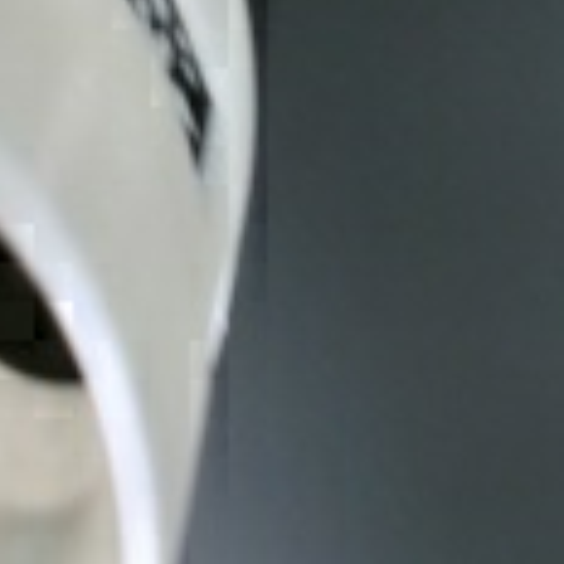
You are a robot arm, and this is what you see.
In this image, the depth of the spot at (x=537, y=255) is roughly 0.19 metres.
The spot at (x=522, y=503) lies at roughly 0.20 metres from the camera.
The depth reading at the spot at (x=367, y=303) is 0.19 metres.
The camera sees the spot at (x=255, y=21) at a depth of 0.17 metres.
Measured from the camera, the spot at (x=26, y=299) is 0.18 metres away.
